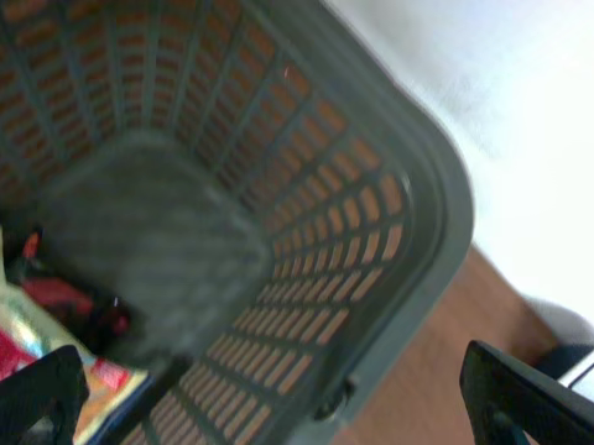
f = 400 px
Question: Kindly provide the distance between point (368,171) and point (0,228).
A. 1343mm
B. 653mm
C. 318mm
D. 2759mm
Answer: C.

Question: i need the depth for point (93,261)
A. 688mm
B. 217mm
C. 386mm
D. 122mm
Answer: C.

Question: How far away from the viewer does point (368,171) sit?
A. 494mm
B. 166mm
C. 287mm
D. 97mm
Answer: C.

